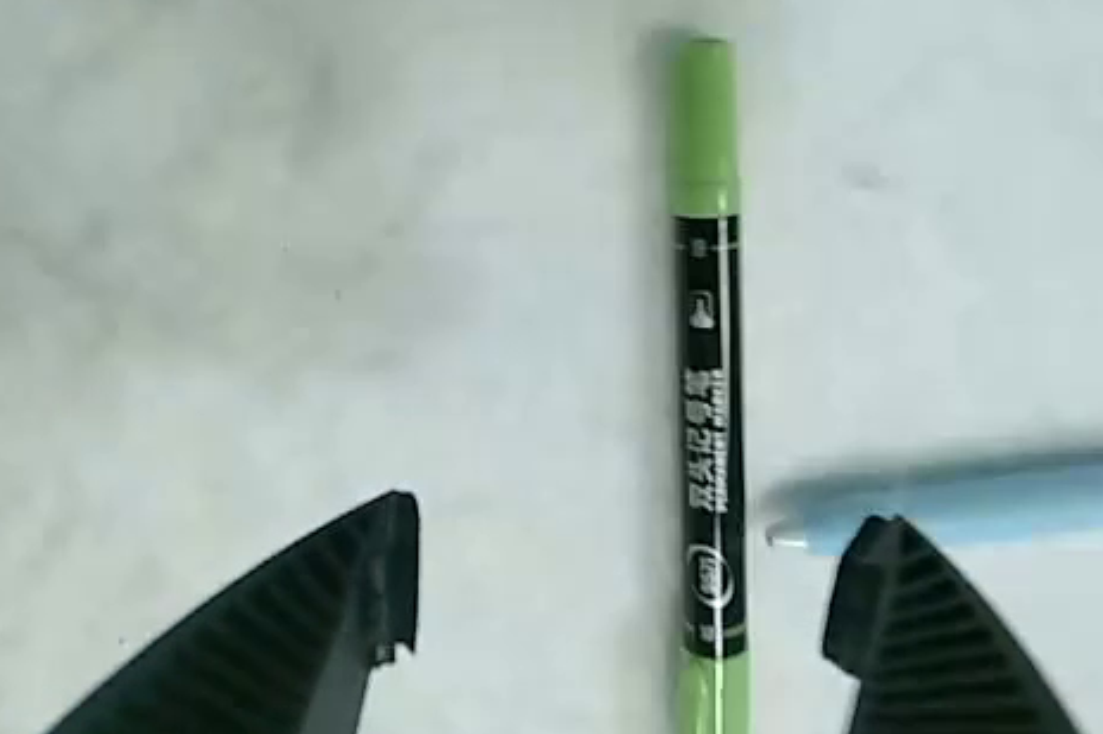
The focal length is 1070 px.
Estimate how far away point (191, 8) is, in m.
0.15
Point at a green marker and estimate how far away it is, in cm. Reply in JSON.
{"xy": [711, 440], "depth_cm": 18.3}
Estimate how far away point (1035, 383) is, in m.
0.19
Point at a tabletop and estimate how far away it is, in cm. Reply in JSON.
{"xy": [60, 153], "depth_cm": 15.6}
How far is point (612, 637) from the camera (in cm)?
19.4
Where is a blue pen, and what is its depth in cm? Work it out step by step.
Pixel: (1009, 495)
Opposite edges: (991, 471), (999, 540)
Size in the image = sqrt((999 - 991)**2 + (540 - 471)**2) = 69 px
Actual size ~ 1.3 cm
Distance from the camera = focal length * actual size / size in the image = 1070 * 1.3 / 69 = 20.2 cm
